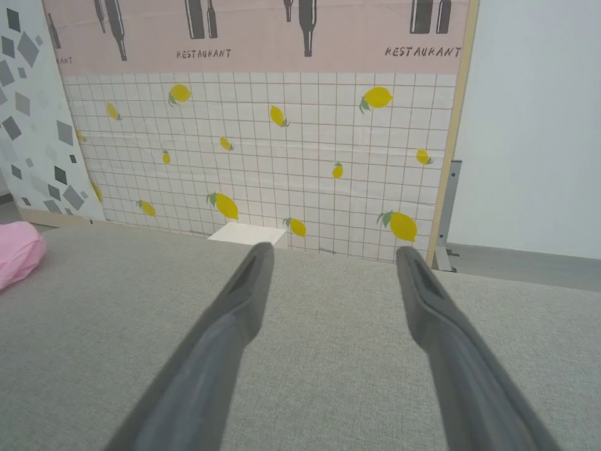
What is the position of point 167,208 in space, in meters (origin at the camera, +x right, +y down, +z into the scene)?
(-0.498, -0.062, 1.188)

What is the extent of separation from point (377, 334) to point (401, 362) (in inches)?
1.46

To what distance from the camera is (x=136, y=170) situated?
1155 mm

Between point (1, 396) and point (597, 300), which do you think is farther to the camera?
point (597, 300)

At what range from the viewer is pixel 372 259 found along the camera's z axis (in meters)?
0.980

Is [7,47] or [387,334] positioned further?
[7,47]

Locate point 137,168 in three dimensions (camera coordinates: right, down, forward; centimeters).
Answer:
(-59.0, -20.5, 115.0)

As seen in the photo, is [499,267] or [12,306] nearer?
[12,306]

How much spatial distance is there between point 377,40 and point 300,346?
747 millimetres

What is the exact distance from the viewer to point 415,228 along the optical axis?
89.2 cm

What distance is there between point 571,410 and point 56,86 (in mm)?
1531

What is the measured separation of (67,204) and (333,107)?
1.230 metres

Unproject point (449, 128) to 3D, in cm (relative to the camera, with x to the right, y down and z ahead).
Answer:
(37.8, -24.7, 75.8)

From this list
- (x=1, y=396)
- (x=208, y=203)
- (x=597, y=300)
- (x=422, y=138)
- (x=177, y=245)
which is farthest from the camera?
(x=208, y=203)

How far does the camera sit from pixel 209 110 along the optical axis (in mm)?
960

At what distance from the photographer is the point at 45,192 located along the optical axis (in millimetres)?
1384

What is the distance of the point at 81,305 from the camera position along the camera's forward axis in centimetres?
35.7

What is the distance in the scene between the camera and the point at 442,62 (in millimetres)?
709

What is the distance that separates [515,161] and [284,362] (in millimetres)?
953

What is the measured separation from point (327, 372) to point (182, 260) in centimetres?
28.0

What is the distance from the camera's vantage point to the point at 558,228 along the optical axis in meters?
0.914

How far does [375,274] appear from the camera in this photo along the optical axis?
0.414 meters

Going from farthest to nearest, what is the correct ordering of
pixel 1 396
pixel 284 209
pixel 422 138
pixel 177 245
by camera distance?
pixel 284 209 > pixel 422 138 > pixel 177 245 > pixel 1 396
